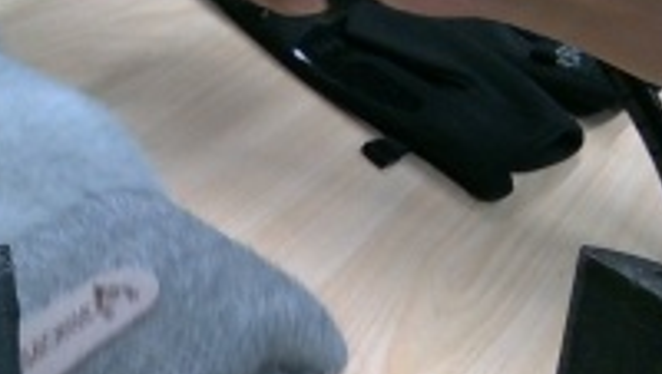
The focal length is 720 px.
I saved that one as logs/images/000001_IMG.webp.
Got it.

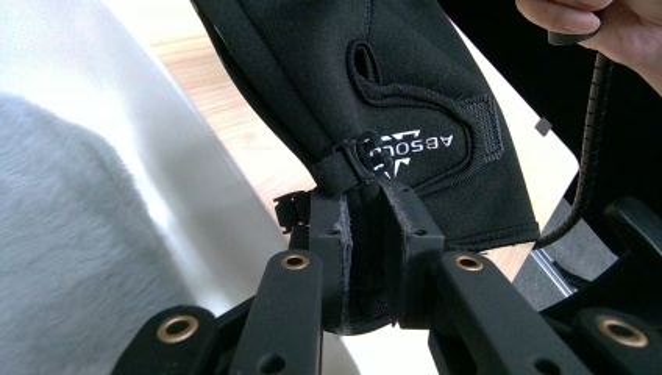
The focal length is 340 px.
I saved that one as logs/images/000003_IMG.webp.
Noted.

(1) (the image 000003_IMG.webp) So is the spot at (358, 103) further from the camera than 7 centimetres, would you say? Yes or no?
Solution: yes
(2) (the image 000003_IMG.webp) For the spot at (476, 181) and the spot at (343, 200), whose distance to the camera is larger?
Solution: the spot at (476, 181)
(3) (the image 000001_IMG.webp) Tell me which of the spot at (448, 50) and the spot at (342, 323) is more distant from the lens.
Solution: the spot at (448, 50)
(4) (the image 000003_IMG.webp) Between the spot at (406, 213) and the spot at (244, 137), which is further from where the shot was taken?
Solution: the spot at (244, 137)
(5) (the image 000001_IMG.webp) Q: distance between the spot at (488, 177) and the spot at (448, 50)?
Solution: approx. 8.8 centimetres
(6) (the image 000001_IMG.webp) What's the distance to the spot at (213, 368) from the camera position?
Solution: approx. 13.9 centimetres
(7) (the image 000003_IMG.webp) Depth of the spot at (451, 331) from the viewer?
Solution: approx. 6.9 centimetres
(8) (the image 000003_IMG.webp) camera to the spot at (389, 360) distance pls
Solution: approx. 25.0 centimetres
